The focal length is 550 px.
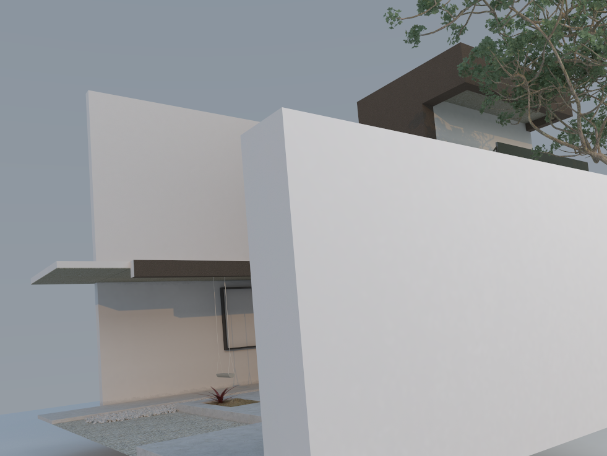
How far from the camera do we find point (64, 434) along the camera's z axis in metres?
11.0

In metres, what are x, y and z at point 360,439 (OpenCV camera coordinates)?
(0.33, 1.22, 3.08)

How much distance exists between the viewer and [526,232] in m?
4.50

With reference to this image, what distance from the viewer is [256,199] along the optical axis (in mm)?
3415

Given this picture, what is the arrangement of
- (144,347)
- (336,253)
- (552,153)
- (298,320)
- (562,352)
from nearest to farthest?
(298,320), (336,253), (562,352), (552,153), (144,347)

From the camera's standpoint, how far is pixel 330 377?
9.98 feet

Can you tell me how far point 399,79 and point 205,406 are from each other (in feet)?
23.7

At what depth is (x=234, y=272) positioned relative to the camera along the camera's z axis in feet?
30.4

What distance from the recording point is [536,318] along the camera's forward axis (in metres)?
4.36

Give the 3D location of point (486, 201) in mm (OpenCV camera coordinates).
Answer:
(1404, -205, 4242)

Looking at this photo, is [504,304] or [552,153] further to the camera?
[552,153]

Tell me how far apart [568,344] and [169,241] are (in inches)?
313

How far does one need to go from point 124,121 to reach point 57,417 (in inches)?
221

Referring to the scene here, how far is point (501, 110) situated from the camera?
11.7m

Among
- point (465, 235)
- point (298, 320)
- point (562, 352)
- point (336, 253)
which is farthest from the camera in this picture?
point (562, 352)

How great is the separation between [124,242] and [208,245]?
1736 millimetres

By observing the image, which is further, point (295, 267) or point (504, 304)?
point (504, 304)

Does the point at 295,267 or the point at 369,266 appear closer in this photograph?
the point at 295,267

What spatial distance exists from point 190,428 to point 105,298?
4.16 m

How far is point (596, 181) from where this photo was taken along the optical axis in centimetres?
538

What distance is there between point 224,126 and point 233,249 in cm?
271

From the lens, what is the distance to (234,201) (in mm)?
11863

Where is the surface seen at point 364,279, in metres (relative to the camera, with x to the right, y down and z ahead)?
(0.37, 0.31, 3.34)
